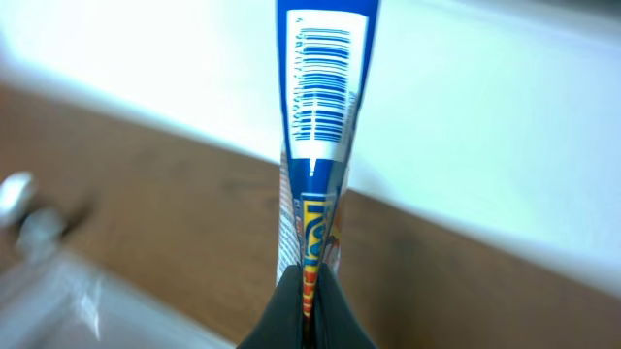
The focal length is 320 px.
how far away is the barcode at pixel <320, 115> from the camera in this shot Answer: 0.085 metres.
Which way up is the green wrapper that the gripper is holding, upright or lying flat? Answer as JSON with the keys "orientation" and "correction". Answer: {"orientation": "upright", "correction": "The wrapper is mainly blue, not green."}
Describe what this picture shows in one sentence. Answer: A dark gripper at the bottom edge holds up a narrow blue packet with a barcode on it, in front of a blurry brown and white background.
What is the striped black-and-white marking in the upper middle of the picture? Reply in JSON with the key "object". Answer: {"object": "barcode"}
